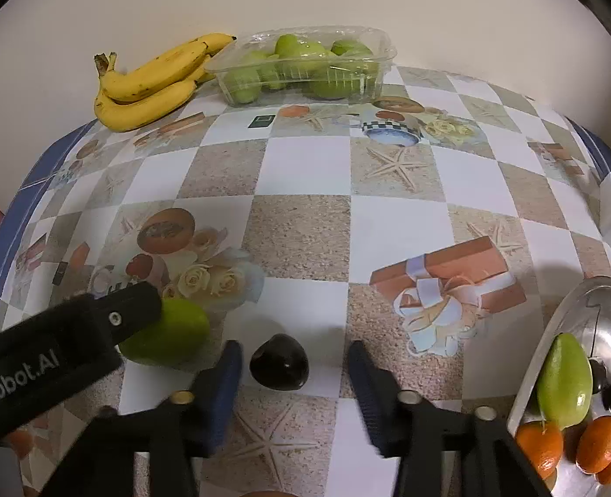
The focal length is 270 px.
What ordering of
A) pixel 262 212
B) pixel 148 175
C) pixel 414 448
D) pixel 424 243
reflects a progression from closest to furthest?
pixel 414 448 → pixel 424 243 → pixel 262 212 → pixel 148 175

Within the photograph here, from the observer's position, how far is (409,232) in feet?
0.506

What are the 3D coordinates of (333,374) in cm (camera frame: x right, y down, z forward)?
(1.4, 6.1, 12.0)

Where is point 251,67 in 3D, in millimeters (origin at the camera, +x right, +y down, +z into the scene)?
(-48, -176, 211)

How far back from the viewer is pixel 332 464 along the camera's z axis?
0.097 meters

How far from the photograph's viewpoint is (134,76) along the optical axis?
241 millimetres

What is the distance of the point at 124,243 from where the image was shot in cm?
17.8

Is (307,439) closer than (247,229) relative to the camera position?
Yes

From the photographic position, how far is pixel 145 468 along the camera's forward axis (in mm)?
95

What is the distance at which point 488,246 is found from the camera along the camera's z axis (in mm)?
145

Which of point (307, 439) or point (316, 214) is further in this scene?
point (316, 214)

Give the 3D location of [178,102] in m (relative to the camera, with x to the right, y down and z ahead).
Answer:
(-0.152, -0.186, 0.269)

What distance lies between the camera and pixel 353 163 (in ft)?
0.612

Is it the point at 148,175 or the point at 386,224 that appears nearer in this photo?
the point at 386,224

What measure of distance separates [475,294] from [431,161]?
106 millimetres

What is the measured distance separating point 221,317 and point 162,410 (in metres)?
0.080

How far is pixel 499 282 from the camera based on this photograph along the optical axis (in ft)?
0.434

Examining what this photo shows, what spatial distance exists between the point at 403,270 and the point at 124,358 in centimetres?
18.1

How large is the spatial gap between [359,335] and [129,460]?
0.115 meters

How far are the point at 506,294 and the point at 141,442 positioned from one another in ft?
0.623

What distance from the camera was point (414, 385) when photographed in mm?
113

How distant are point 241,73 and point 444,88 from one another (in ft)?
0.747

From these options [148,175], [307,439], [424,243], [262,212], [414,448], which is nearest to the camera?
[414,448]
